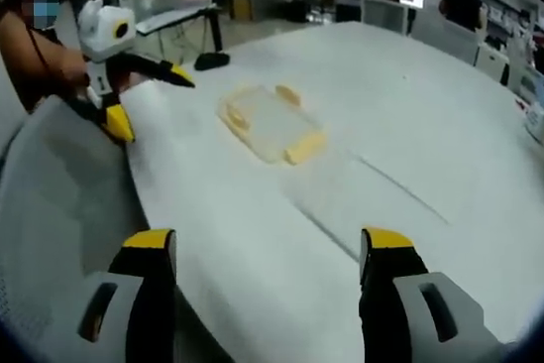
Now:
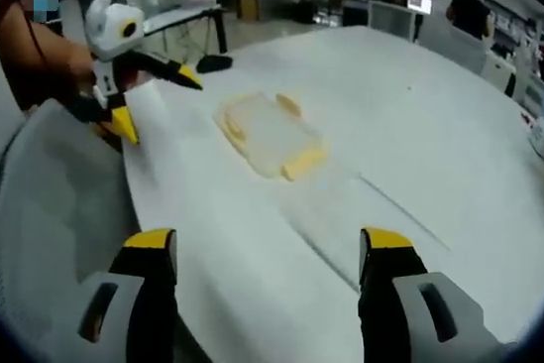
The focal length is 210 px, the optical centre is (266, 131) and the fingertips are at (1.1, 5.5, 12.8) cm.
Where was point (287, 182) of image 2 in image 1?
[290, 166]
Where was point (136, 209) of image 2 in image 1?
[141, 202]
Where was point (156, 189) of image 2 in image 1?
[152, 187]
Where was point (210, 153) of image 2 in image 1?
[212, 143]
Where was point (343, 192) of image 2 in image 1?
[344, 174]
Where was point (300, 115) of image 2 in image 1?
[300, 105]
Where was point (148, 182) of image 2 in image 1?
[144, 180]
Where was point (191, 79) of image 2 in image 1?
[184, 78]
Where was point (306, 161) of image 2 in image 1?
[308, 146]
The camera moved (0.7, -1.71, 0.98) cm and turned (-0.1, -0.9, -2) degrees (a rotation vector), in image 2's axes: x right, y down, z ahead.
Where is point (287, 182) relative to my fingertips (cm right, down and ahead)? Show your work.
In image 1: (290, 166)
Lens distortion: too large to triangulate
Depth ~ 25.0 cm
Right of the camera ~ 2.6 cm
Down from the camera ~ 6.3 cm
From the fingertips = (right, down, depth) - fingertips = (2.6, 6.3, 25.0) - (1.1, 5.5, 12.8) = (1.5, 0.8, 12.2) cm
Between the fingers? no
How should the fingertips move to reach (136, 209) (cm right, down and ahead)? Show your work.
In image 1: (141, 202)
Lens distortion: too large to triangulate
Depth ~ 22.0 cm
Right of the camera ~ -16.9 cm
Down from the camera ~ 10.1 cm
From the fingertips = (right, down, depth) - fingertips = (-16.9, 10.1, 22.0) - (1.1, 5.5, 12.8) = (-18.0, 4.6, 9.2) cm
Between the fingers? no
